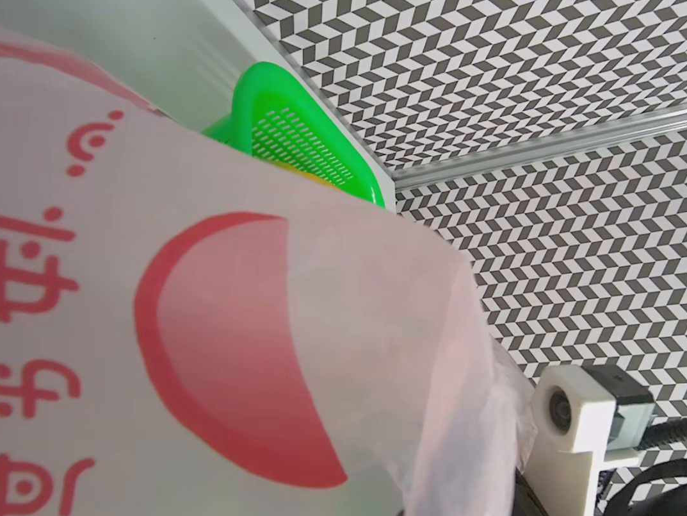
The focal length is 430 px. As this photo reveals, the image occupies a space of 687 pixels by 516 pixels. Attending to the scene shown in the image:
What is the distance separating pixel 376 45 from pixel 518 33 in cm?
19.1

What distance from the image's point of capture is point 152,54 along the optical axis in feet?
1.30

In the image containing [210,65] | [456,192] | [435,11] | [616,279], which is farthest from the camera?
[456,192]

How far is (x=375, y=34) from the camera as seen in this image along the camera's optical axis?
58.1 cm

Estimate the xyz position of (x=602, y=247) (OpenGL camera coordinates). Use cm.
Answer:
(47.5, 1.8, -72.9)

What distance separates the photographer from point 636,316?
0.68 metres

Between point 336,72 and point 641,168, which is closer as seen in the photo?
point 336,72

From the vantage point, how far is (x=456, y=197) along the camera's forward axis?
877mm

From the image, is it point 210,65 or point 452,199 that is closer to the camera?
point 210,65

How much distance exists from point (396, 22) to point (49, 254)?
1.774 feet

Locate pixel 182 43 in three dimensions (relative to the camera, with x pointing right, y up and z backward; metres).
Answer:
(-0.140, 0.179, -0.431)

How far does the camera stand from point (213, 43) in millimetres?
467

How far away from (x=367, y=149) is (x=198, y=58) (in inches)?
17.14

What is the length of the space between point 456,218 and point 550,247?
7.55 inches

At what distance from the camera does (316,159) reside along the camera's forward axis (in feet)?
1.54

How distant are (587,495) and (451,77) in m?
0.59

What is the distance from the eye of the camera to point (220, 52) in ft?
1.56

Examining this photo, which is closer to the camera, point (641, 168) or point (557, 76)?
point (557, 76)

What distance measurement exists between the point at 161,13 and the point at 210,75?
0.06 metres

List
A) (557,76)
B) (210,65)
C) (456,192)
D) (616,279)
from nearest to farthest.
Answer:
(210,65)
(557,76)
(616,279)
(456,192)

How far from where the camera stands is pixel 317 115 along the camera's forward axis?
0.43 m

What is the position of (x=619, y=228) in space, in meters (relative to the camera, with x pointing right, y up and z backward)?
(0.502, 0.051, -0.722)

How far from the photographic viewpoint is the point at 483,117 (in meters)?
0.74
